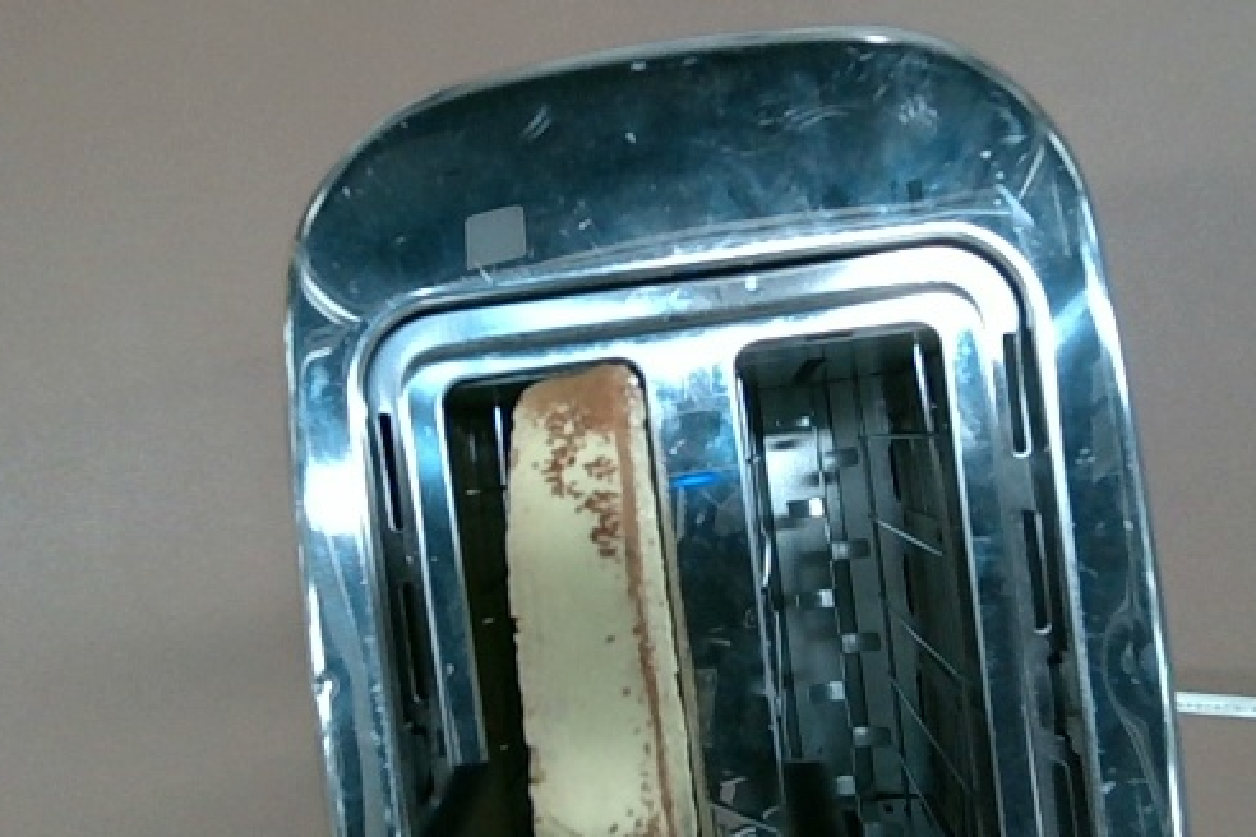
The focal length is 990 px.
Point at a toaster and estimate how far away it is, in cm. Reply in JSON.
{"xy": [825, 230], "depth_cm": 16.8}
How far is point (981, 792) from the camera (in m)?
0.182
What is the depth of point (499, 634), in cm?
18.0
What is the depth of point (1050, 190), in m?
0.167
